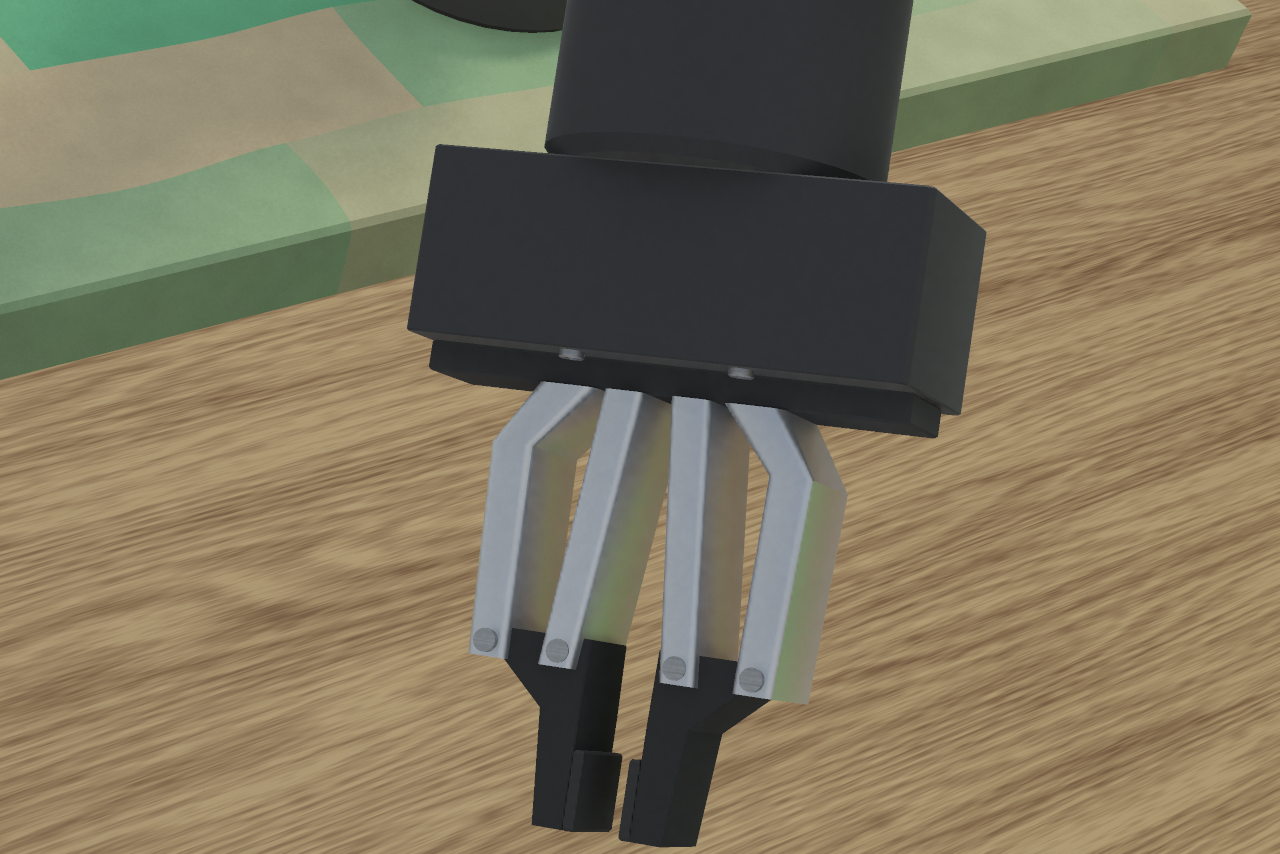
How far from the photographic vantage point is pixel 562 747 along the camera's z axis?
0.538 m

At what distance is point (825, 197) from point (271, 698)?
4.761ft

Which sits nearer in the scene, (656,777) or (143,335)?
(656,777)

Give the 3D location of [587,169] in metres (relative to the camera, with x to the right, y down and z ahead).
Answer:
(-0.010, -0.048, 0.540)

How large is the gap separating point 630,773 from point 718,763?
147.4 centimetres

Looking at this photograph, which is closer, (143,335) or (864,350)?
(864,350)

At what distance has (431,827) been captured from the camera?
1883 mm

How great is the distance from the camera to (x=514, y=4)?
0.966 metres

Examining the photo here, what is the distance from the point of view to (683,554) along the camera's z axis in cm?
53.2

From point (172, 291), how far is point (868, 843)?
47.88 inches

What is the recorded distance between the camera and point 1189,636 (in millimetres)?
2234

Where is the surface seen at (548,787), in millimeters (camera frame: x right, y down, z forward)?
(-17, 68, 538)

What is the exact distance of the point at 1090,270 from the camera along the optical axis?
101.24 inches

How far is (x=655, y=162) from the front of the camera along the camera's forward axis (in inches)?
21.09

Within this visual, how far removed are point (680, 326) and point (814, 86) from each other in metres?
0.050

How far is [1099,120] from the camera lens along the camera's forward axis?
276.6 cm

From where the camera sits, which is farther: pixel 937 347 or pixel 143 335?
pixel 143 335

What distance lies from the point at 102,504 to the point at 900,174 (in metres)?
0.893

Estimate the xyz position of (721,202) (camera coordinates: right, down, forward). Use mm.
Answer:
(15, -41, 530)

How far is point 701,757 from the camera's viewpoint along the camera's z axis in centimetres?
54.1

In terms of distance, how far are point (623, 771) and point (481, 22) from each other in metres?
1.065
